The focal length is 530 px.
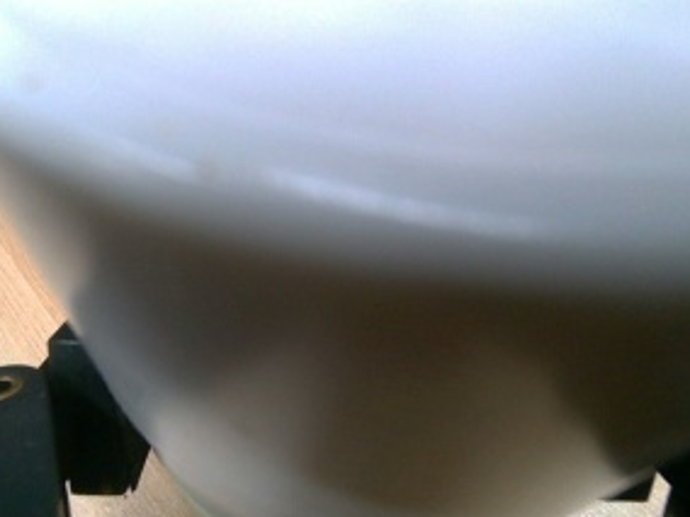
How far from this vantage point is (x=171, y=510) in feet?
0.306

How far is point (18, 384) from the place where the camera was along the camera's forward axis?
0.063 metres

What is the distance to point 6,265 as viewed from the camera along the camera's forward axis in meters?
0.147

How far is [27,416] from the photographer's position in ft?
0.192

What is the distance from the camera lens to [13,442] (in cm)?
5.4

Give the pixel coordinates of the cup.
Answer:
[363, 197]

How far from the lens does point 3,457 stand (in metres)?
0.052
